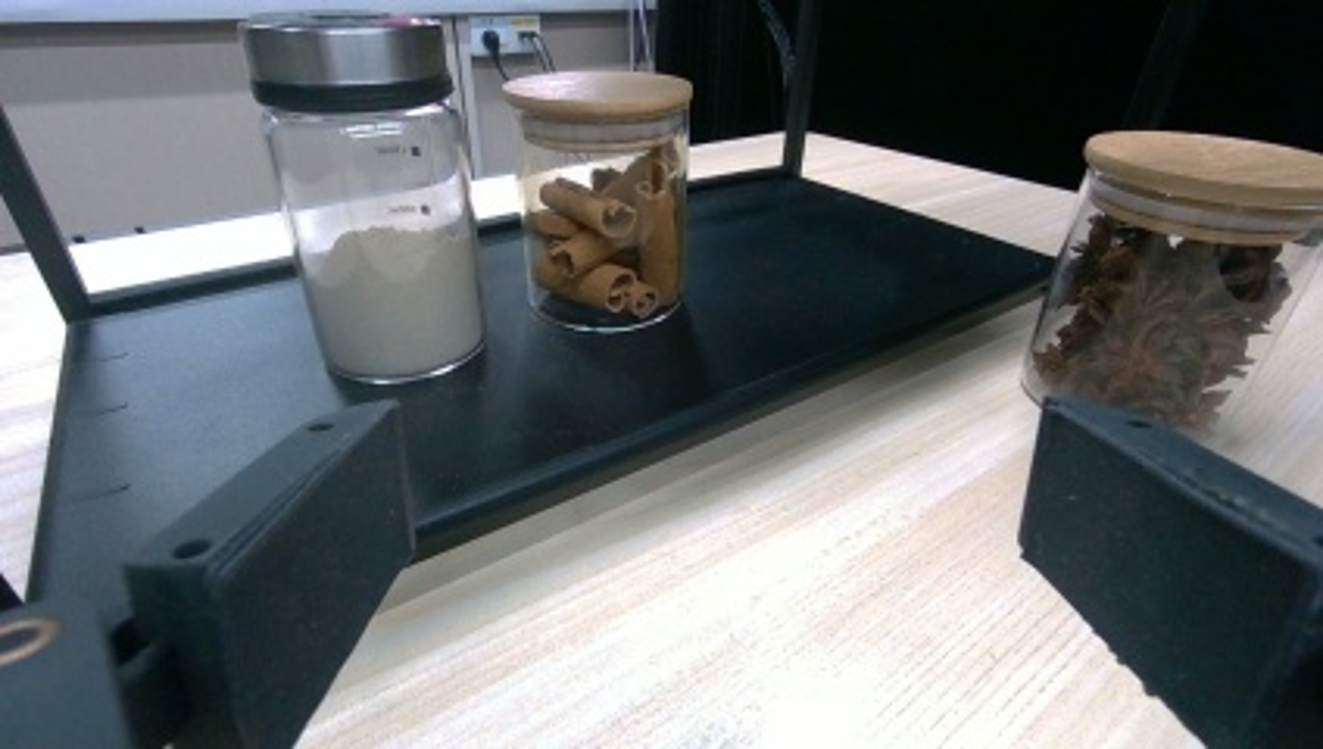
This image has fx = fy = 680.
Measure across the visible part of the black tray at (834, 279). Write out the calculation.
True size ≈ 41.4 cm
Opposite edges: (44, 486), (1042, 258)
Size in the image = sqrt((1042 - 44)^2 + (486 - 258)^2) = 1024 px
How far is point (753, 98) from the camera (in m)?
1.45
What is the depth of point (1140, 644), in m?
0.07
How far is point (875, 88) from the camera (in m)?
1.11
